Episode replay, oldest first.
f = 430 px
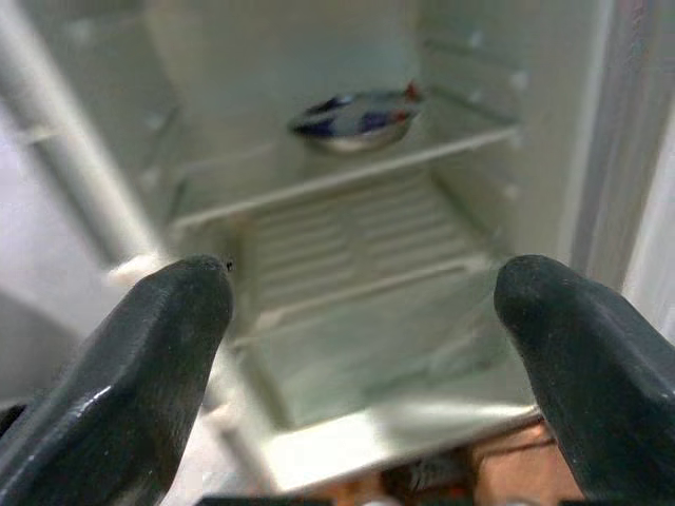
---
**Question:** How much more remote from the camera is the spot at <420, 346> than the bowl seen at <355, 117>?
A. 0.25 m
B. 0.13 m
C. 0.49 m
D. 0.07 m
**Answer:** B. 0.13 m

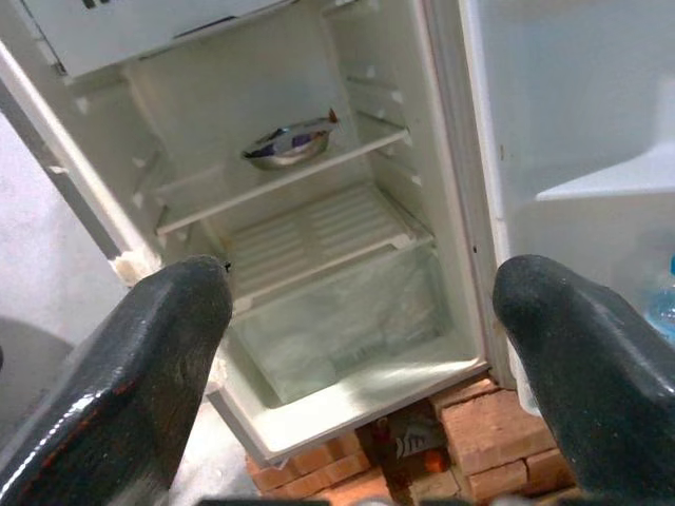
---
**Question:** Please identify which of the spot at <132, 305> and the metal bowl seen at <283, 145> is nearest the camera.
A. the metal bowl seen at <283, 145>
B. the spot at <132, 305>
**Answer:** B. the spot at <132, 305>

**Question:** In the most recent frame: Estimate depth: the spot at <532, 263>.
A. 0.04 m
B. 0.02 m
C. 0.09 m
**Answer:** C. 0.09 m

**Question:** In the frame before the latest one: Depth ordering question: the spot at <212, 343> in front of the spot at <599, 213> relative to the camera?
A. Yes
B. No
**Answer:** A. Yes

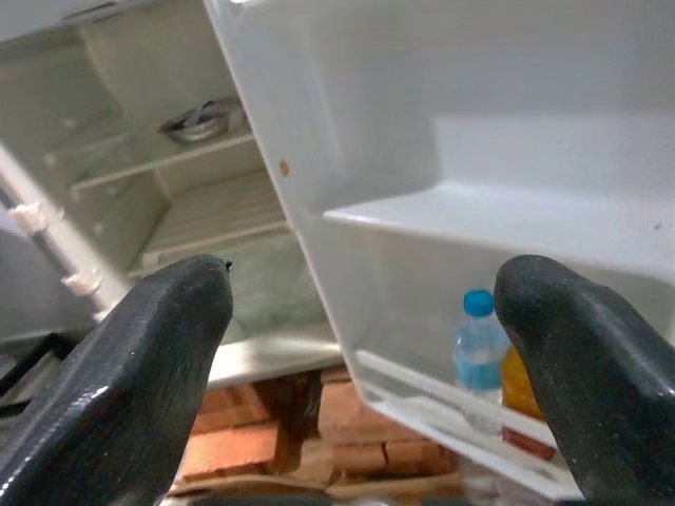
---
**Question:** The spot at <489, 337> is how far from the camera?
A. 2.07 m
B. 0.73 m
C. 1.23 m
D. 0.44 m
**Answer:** D. 0.44 m

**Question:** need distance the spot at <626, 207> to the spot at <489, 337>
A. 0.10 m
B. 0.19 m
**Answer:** B. 0.19 m

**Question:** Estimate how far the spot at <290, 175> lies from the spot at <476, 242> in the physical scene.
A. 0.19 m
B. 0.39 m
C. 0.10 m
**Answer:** A. 0.19 m

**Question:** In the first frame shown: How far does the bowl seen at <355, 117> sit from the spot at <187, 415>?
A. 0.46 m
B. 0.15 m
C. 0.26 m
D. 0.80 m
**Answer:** A. 0.46 m

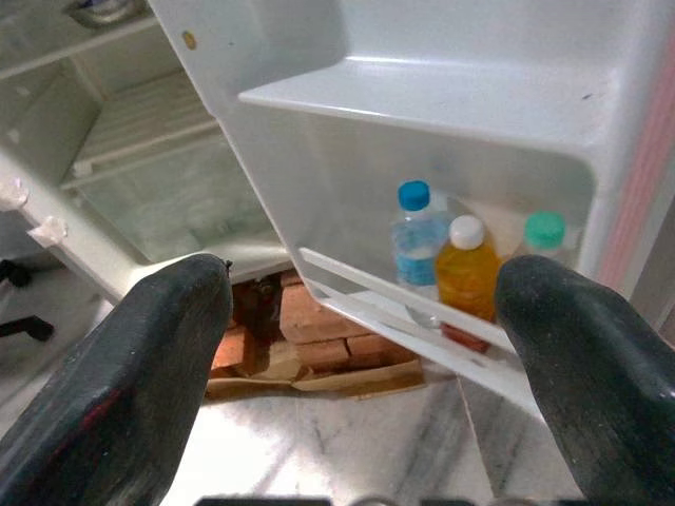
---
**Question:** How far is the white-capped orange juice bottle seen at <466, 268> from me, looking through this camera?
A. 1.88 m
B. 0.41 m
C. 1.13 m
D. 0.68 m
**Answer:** B. 0.41 m

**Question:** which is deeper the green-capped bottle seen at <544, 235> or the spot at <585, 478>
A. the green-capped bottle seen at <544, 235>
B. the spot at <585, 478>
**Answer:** A. the green-capped bottle seen at <544, 235>

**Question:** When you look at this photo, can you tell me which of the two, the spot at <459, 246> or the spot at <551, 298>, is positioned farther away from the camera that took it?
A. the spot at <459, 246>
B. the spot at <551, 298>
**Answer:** A. the spot at <459, 246>

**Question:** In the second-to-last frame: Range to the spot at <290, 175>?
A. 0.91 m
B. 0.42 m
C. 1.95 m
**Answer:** B. 0.42 m

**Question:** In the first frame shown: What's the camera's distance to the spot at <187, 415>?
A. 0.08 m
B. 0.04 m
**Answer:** A. 0.08 m

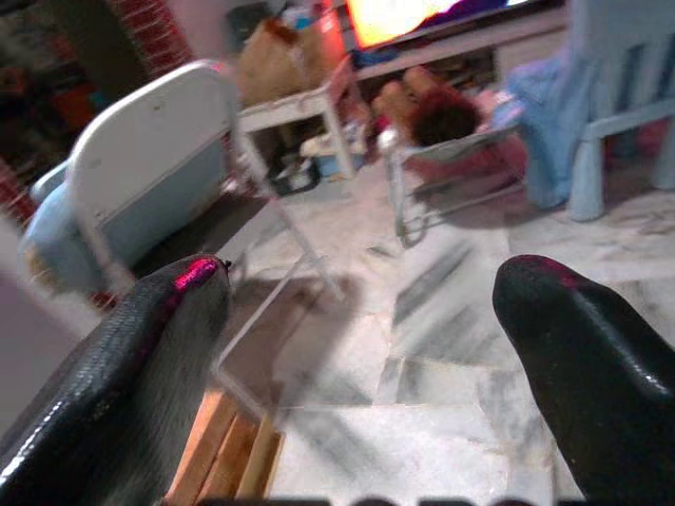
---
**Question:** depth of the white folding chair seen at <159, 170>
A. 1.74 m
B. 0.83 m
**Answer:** B. 0.83 m

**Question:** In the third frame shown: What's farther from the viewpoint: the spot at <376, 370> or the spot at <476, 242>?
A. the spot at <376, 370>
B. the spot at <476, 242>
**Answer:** A. the spot at <376, 370>

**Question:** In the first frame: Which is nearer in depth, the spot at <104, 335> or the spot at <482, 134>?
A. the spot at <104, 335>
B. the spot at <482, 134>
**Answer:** A. the spot at <104, 335>

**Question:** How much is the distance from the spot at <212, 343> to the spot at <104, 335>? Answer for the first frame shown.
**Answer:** 0.03 m.

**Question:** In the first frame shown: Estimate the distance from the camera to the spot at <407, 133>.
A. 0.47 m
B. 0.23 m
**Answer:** A. 0.47 m

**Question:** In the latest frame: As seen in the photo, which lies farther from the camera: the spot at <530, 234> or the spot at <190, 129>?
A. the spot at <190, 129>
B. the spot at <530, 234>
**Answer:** B. the spot at <530, 234>

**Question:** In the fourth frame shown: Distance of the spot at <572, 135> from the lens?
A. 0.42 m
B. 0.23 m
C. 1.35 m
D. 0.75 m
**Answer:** B. 0.23 m

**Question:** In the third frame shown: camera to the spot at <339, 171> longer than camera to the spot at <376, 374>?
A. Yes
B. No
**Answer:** B. No

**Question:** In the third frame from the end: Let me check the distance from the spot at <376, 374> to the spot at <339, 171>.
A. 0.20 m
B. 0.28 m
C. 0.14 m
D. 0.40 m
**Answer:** B. 0.28 m

